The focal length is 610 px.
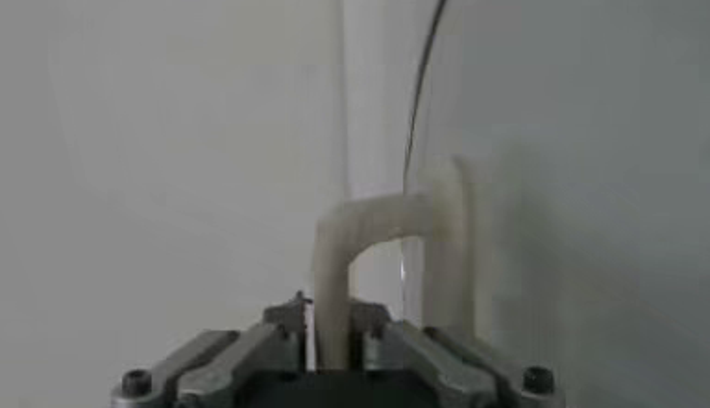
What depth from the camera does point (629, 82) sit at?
159mm

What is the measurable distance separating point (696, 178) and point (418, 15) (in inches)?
7.51

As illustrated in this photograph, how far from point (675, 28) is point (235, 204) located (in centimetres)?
42.0

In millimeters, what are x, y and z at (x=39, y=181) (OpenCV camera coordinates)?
(-264, -18, 482)

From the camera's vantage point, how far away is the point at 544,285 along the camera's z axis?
0.677ft

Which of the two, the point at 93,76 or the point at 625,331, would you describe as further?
the point at 93,76

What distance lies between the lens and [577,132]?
7.17 inches

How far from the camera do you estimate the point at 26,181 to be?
47.9 centimetres

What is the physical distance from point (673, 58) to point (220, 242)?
1.409 feet

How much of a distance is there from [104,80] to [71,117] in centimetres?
4.1

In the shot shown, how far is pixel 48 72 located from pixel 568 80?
43.3 cm

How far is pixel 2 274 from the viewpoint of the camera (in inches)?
18.99

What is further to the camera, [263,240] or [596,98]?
[263,240]

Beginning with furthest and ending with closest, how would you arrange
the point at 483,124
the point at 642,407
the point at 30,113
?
the point at 30,113
the point at 483,124
the point at 642,407

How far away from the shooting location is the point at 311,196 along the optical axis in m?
0.53

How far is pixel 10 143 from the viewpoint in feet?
1.55

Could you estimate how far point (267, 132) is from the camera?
519 mm

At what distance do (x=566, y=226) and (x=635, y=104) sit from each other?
0.05 metres

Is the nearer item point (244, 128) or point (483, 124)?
point (483, 124)

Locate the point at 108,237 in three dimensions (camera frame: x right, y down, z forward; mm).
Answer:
(-211, 28, 500)

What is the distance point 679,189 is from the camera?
14.5 cm

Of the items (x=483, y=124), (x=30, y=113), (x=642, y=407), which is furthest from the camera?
(x=30, y=113)

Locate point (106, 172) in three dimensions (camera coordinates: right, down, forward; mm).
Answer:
(-210, -26, 493)
